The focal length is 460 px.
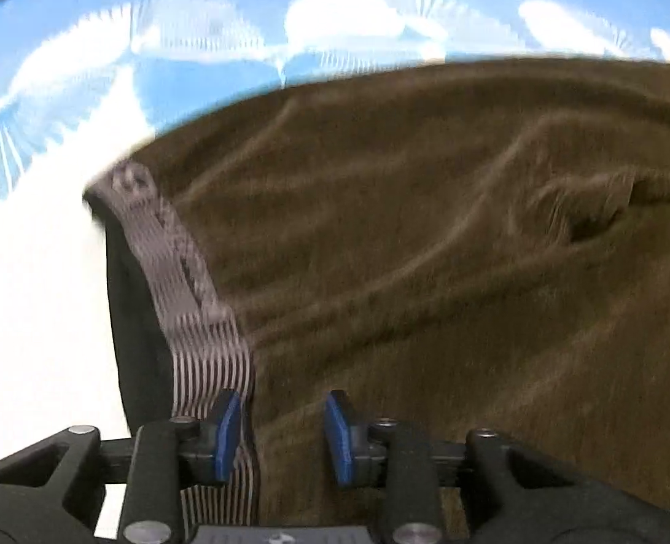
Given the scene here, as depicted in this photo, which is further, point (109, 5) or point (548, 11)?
point (548, 11)

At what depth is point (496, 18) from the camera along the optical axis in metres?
0.494

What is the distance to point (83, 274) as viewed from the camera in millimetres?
261

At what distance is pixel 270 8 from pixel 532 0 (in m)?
0.394

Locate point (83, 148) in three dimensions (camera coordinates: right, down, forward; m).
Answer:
(-0.197, -0.101, 0.316)

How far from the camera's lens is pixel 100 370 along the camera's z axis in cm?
23.0

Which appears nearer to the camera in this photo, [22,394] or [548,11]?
[22,394]

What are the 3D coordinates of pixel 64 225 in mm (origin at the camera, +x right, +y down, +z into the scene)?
(-187, -35, 278)

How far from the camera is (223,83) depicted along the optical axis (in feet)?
1.214

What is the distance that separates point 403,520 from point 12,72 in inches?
21.40

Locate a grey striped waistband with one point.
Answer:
(194, 310)

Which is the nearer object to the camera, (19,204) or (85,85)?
(19,204)

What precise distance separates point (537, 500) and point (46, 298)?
11.21 inches

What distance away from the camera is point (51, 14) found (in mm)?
446

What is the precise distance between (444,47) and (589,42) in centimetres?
26.2

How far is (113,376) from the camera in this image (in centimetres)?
22.9

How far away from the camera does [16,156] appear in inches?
12.19

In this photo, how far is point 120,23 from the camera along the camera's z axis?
1.387 ft
